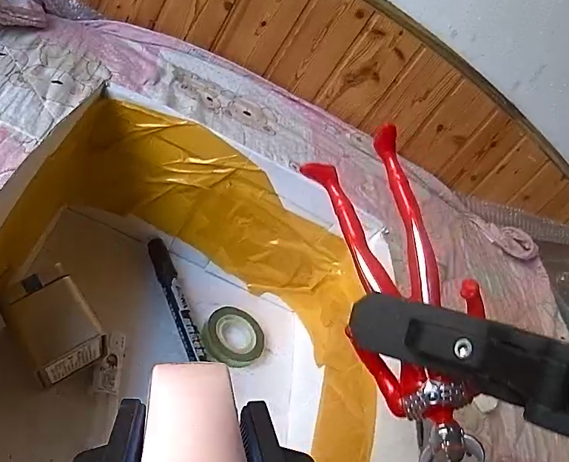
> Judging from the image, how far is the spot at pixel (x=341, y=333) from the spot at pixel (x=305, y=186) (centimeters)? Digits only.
10.7
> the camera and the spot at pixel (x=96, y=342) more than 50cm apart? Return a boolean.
False
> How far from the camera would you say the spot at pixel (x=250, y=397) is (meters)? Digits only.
0.312
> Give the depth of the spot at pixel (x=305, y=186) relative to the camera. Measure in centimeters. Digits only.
31.6
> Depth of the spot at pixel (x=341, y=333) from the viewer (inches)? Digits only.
12.6
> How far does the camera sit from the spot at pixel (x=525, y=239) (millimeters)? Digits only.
851
